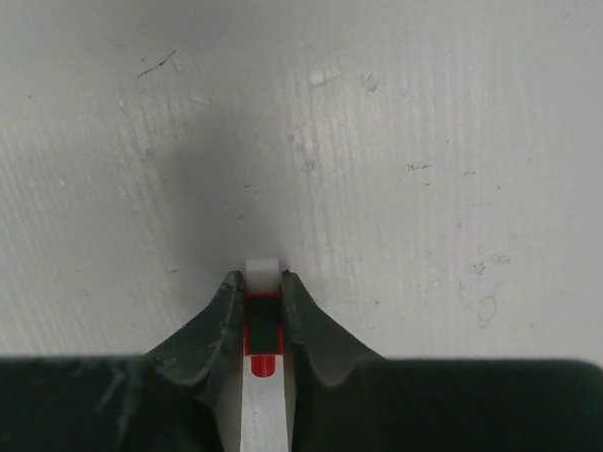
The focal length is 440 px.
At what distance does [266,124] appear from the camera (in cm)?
13.9

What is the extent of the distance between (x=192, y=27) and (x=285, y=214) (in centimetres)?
6.5

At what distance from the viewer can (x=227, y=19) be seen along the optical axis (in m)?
0.128

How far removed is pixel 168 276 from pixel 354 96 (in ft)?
0.285

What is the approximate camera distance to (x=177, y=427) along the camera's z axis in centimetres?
5.1

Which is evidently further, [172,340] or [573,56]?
[573,56]

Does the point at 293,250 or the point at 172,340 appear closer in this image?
the point at 172,340

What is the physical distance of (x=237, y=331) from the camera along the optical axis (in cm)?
10.2

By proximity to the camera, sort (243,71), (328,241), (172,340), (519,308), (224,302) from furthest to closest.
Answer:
(519,308)
(328,241)
(243,71)
(224,302)
(172,340)

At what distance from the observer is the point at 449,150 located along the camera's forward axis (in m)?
0.151

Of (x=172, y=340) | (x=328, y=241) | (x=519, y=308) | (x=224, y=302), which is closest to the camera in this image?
(x=172, y=340)

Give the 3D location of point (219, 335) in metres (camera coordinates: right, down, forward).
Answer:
(-0.017, 0.023, 0.088)

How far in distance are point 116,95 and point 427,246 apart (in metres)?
0.117

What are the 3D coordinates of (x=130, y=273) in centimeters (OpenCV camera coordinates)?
(-5.9, 1.7, 14.6)

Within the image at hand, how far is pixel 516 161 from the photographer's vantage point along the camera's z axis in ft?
0.512

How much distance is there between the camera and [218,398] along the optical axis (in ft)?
0.213

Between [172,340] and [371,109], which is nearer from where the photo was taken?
[172,340]

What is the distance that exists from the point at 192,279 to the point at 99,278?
3.2 cm

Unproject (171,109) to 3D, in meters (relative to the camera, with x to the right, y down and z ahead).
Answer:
(-0.041, -0.036, 0.133)

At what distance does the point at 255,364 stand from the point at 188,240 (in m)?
0.047

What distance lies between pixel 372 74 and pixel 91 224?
0.339 feet

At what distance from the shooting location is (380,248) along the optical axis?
15.8 centimetres

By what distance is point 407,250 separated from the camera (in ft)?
0.524
